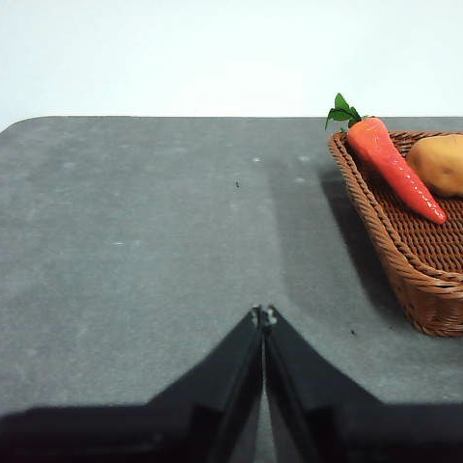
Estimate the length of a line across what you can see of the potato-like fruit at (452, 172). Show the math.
Real size ≈ 6.4 cm
Edge pixels: (452, 134), (452, 196)
Size in pixels = 196 − 134 = 62 px
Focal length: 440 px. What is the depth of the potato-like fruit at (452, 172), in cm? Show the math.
Depth = focal length × real size / size in pixels = 440 × 6.4 / 62 = 45.4 cm
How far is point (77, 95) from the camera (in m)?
0.700
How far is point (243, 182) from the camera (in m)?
0.514
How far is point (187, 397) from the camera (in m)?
0.080
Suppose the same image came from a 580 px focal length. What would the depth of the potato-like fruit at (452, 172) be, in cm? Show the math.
Depth = focal length × real size / size in pixels = 580 × 6.4 / 62 = 59.9 cm
